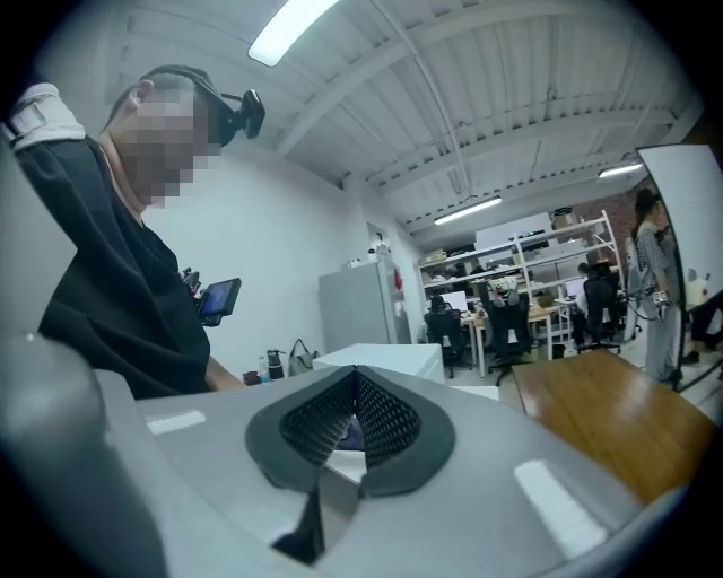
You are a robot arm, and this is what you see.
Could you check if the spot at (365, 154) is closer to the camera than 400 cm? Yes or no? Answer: Yes
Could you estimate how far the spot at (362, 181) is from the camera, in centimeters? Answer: About 202.5 cm
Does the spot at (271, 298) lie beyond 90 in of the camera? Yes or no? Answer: No
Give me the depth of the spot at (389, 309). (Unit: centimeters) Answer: About 103.8 cm
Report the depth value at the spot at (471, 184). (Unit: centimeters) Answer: About 236.5 cm
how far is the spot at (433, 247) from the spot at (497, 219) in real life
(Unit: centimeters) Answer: About 166.7 cm
